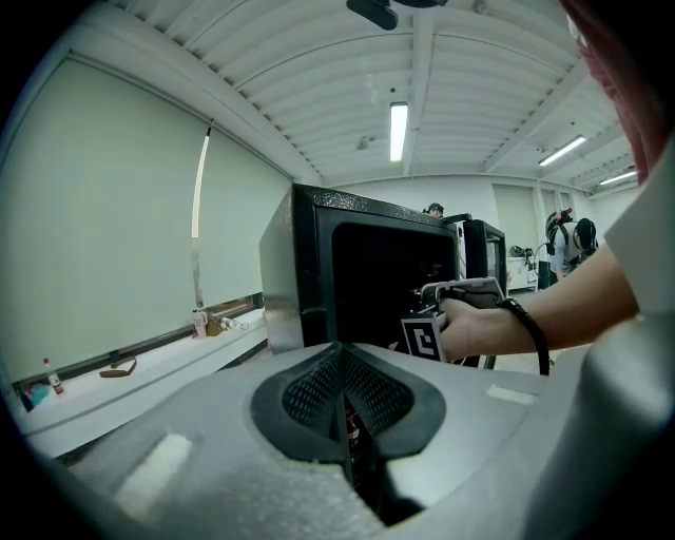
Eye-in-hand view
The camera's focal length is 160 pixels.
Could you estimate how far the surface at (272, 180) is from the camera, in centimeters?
~220.2 cm
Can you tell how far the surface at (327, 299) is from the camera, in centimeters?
~13.7 cm
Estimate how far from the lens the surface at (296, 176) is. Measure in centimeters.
~271.1 cm
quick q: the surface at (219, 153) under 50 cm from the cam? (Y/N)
N
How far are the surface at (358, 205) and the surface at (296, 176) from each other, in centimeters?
~314.3 cm
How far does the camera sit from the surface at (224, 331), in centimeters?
~124.9 cm
